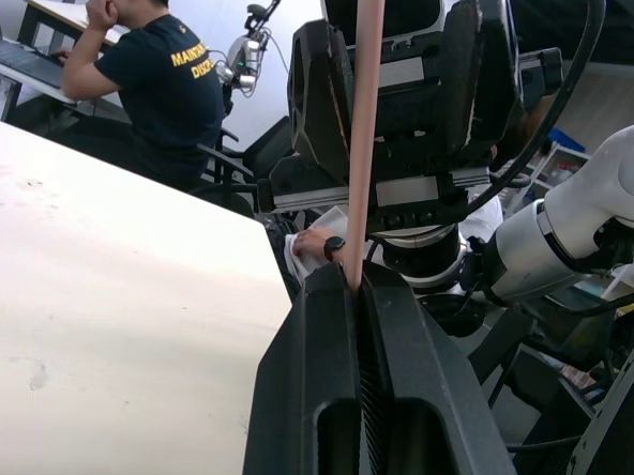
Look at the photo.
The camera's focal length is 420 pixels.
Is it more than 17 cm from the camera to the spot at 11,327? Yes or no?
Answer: Yes
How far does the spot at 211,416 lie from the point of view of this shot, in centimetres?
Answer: That's 27.5 cm.
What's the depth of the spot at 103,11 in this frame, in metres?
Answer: The camera is 1.087 m from the spot at 103,11.
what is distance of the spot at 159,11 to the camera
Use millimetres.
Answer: The spot at 159,11 sits about 1132 mm away.
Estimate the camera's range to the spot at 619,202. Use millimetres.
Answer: Its depth is about 237 mm.
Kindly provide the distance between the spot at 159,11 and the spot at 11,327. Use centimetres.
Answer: It's about 112.5 cm.
